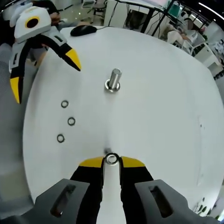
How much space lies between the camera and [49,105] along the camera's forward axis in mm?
205

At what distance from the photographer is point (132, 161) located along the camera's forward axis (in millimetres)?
91

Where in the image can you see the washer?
[107,159]

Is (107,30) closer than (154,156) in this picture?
No

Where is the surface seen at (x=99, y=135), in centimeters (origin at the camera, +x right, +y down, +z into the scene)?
(-2.7, 5.0, 20.7)

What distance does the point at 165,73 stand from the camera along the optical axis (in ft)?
1.002

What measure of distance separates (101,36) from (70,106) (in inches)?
12.34

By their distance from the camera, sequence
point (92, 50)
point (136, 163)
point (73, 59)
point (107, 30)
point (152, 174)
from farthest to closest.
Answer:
point (107, 30)
point (92, 50)
point (152, 174)
point (73, 59)
point (136, 163)

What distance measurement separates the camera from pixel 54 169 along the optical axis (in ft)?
0.543

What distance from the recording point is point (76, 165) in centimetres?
17.9

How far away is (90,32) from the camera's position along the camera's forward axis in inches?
12.08

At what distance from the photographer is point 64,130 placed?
0.645ft

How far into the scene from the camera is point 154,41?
37.4 cm

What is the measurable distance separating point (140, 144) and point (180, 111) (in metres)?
0.184

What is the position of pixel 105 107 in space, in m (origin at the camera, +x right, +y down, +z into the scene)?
(-0.014, -0.010, 0.228)

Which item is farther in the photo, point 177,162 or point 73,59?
point 177,162

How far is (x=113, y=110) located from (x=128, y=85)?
3.24 inches

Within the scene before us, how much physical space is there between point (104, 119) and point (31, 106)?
0.641 feet
